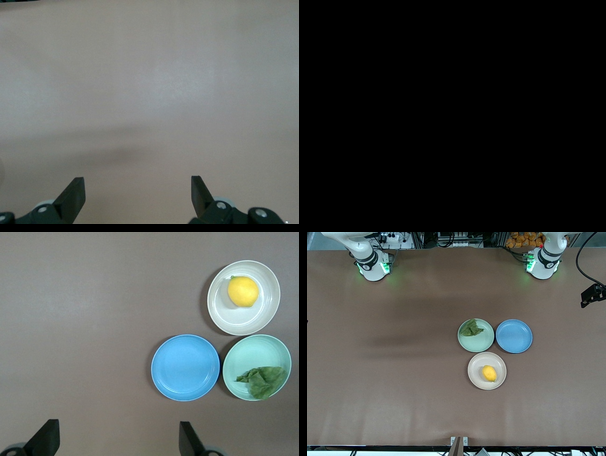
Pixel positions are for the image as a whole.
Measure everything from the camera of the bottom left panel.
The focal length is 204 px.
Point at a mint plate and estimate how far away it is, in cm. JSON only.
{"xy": [248, 352], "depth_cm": 59.1}
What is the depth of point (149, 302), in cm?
57.2
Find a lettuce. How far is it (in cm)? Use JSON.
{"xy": [262, 379], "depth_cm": 58.7}
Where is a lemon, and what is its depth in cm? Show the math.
Position in the image: (242, 291)
Edge pixels: (243, 276), (243, 306)
Span in pixels = 306 - 276 = 30 px
True span ~ 7.5 cm
Depth = focal length * true span / span in pixels = 204 * 7.5 / 30 = 51.0 cm
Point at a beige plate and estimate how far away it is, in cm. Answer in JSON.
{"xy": [236, 321], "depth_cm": 57.1}
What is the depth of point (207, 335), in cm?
58.9
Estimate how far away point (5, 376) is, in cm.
61.4
